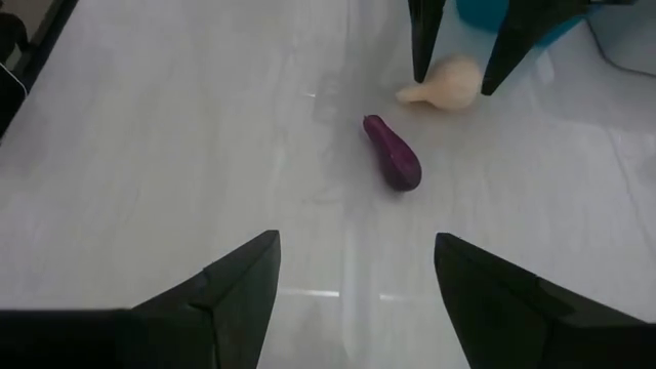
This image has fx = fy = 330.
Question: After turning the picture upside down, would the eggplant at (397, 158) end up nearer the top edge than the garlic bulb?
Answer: yes

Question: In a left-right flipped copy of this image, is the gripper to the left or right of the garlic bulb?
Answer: right

